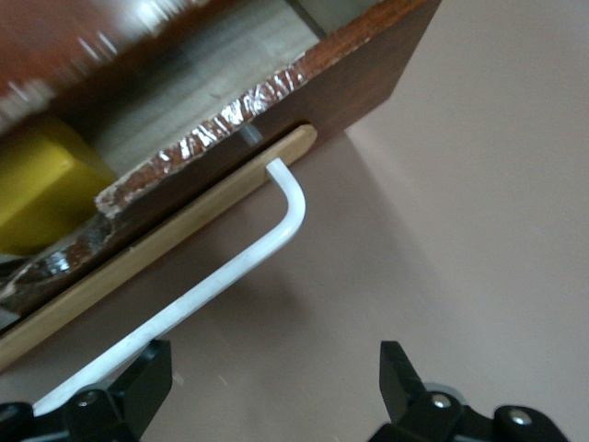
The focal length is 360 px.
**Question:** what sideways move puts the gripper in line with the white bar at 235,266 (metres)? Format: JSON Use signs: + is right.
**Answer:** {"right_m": -0.017}

